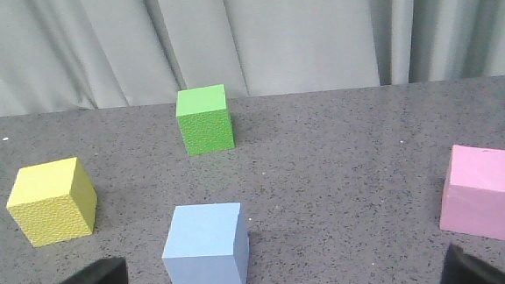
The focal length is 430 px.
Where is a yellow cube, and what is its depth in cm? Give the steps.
Pixel: (53, 198)
Edge pixels: (10, 211), (94, 192)
Apparent size = √((94 - 10)² + (211 - 192)²) = 86 px
True size ≈ 8.6 cm
Depth = focal length × true size / apparent size = 430 × 8.6 / 86 = 43.0 cm
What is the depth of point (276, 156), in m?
0.54
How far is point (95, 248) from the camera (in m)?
0.45
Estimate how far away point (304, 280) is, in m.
0.39
